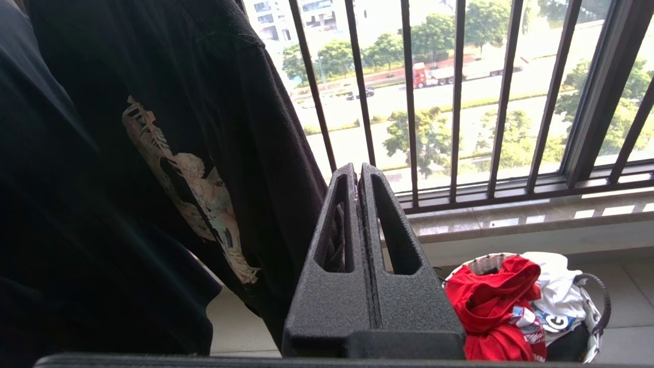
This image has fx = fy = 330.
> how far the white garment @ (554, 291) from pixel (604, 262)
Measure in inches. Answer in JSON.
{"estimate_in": 22.5}
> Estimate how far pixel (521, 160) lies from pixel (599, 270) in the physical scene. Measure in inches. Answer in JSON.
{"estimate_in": 21.1}
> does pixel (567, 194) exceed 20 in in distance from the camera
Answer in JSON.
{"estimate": true}
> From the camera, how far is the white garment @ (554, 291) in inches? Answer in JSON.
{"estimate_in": 33.0}
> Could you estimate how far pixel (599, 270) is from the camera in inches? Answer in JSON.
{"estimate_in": 46.8}
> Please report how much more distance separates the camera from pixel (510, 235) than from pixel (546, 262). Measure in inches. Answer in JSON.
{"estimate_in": 9.6}
